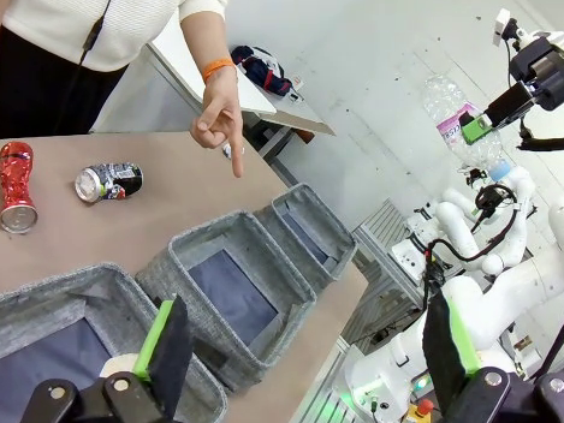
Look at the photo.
**Question:** I'm trying to figure out how much farther back the spot at (372, 76) is than the spot at (191, 25). Any idea? Measure in metres. Round it. Leave out the unit.
**Answer:** 2.8

**Question:** Depth estimate for the spot at (320, 21), please. Measure in metres. Round it. Leave out the unit.
**Answer:** 3.4

**Question:** please estimate depth for the spot at (367, 131)
Measure in metres. Round it. Leave out the unit.
**Answer:** 3.7

**Question:** Which is farther out, the spot at (268, 73) or the spot at (310, 210)?
**Answer:** spot at (268, 73)

**Question:** Range to the spot at (337, 40)? Measure in metres. Round it. Leave out the unit.
**Answer:** 3.7

**Question:** Estimate how far the spot at (310, 210) lies from the spot at (337, 40) in the physical scene. Measure in metres. Round it. Leave out the unit.
**Answer:** 3.0

